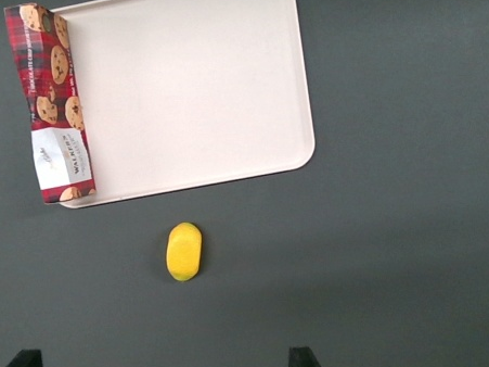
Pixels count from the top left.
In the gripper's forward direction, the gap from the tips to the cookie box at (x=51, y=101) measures 39.6 centimetres.
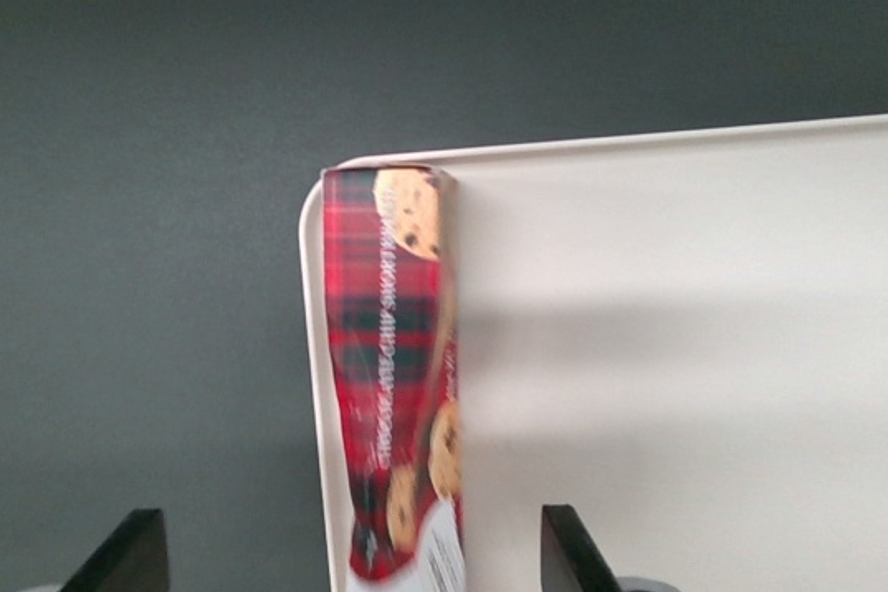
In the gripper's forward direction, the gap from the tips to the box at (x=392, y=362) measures 5.7 centimetres.
